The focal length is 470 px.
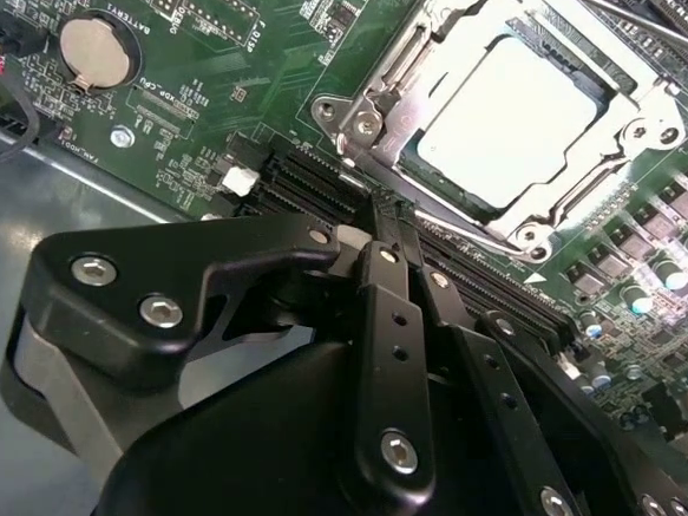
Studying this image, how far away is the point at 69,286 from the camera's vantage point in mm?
66

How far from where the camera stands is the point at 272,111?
149 mm

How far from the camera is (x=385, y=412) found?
68mm

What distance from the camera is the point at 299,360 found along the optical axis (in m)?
0.08

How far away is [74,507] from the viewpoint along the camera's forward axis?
23.7 centimetres

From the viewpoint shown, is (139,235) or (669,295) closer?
(139,235)

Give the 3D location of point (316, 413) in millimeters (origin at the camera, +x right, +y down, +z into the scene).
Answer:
(-4, 24, 72)

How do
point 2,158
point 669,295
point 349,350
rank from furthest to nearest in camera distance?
1. point 669,295
2. point 2,158
3. point 349,350

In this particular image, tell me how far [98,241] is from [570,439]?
0.10 meters

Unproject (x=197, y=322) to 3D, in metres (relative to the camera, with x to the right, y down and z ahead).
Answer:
(-0.022, 0.010, 0.072)

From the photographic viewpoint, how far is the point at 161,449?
0.06m

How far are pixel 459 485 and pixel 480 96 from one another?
0.11m

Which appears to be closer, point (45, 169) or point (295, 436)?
point (295, 436)

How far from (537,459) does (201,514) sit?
50 mm

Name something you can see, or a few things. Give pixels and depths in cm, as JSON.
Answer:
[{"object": "mobo", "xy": [190, 147], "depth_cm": 15.8}, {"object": "board", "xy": [272, 38], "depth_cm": 13.6}]

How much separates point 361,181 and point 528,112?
0.06m

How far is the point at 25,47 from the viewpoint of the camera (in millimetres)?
134

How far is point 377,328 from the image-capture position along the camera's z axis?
0.09m
